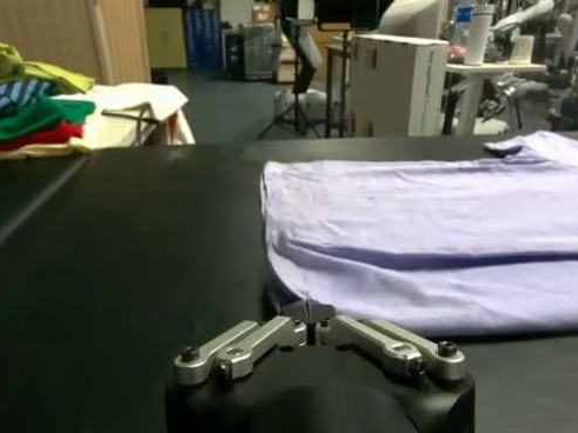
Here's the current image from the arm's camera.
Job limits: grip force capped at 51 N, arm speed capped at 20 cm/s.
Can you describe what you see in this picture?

Your gripper is at the edge of a folded lavender garment on a dark table, with a pile of colourful cloth, a white box and assorted equipment in the room behind.

distance from camera to the T-shirt located at (467, 222), in centimetres? Digits only.

36.0

What margin of depth does the surface at (138, 75) have over the surface at (265, 233), in centimetres? Digits only.

188.7

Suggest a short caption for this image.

Gripper at a folded lavender garment

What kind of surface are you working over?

A black tabletop

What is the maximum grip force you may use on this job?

51 N

am i right that the surface at (462, 166) is further from camera than the surface at (124, 35)

No.

Is the separation between the surface at (117, 319) and the camera under 11 cm?

No.

